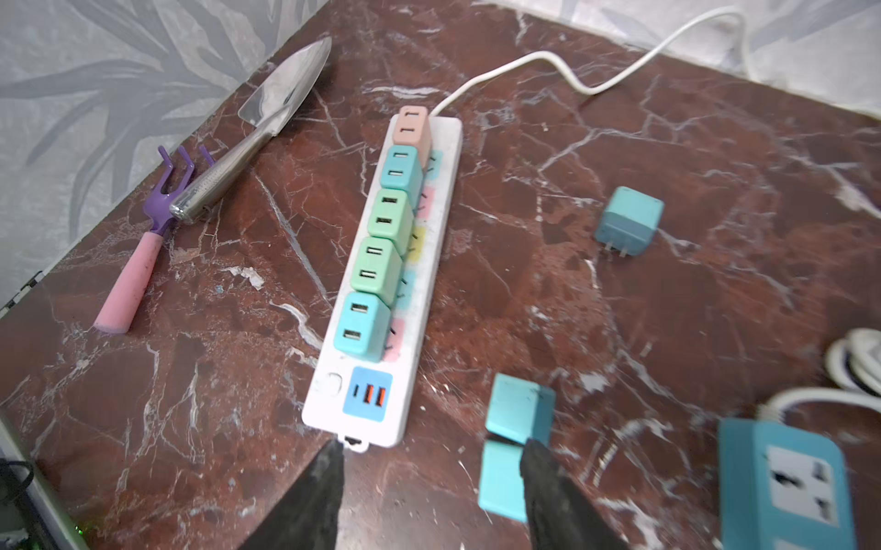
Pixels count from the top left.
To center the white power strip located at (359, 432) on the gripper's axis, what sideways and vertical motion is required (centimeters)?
5.5 centimeters left and 11.6 centimeters down
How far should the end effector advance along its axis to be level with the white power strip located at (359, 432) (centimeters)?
9.9 centimeters
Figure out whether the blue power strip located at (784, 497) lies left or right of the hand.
right
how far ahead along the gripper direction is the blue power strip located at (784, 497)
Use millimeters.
55 millimeters
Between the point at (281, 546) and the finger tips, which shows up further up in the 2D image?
the finger tips
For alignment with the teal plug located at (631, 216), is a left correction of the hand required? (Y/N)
N
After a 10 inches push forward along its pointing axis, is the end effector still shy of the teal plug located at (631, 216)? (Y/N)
N
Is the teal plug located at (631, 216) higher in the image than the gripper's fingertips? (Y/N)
Y
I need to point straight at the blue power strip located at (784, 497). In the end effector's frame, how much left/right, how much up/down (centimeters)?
22.1 centimeters right and 11.3 centimeters down
